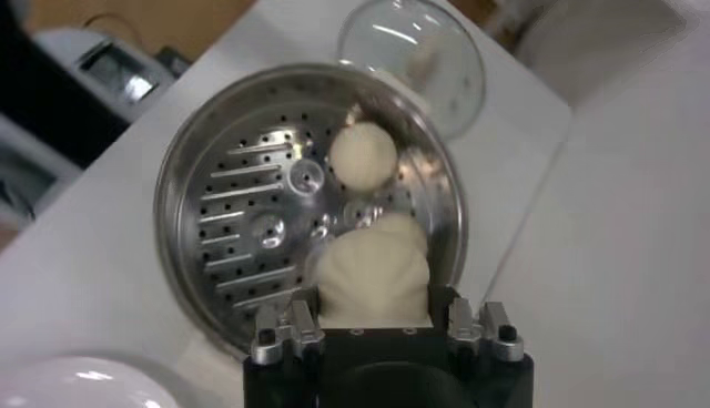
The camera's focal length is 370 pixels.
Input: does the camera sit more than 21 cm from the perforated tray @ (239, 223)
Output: Yes
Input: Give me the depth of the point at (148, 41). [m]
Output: Roughly 1.269 m.
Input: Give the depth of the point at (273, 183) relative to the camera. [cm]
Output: About 40.9 cm.
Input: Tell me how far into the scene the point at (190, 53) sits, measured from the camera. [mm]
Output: Close to 1292 mm.
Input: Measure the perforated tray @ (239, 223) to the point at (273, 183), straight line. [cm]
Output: Around 5.8 cm.
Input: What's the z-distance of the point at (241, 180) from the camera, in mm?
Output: Estimated at 400 mm.
